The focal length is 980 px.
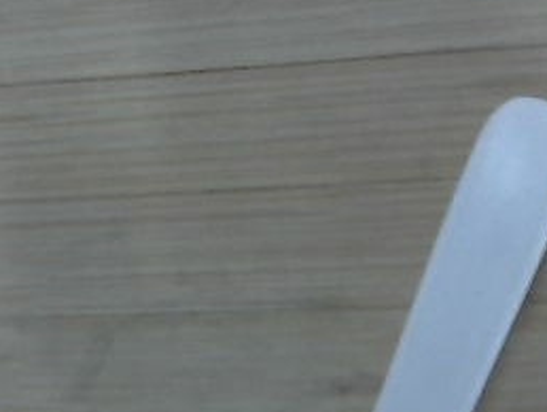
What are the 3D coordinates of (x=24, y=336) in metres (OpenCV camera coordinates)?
(-0.048, 0.025, 0.200)

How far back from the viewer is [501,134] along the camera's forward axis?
0.556 ft

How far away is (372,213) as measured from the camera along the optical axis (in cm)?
18.0

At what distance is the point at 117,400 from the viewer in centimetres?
19.7

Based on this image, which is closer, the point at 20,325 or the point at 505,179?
the point at 505,179

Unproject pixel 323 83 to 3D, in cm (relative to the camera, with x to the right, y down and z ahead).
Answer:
(0.9, -2.2, 18.0)

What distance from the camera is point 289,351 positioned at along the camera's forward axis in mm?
187

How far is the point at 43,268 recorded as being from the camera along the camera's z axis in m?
0.198

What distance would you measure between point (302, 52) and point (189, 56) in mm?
22

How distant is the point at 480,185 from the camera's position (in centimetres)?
17.1

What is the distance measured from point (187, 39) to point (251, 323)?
0.055 metres

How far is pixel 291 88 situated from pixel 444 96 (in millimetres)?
29

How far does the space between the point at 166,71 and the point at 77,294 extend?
46 millimetres

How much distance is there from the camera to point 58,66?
19.4cm

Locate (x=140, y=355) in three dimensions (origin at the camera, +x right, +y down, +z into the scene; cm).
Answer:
(-2.5, 2.8, 19.4)

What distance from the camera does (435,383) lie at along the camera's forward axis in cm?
17.7

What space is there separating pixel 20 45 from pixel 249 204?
56 millimetres

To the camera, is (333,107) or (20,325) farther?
(20,325)

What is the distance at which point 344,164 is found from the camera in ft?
0.592

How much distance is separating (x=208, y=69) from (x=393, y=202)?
1.69 inches
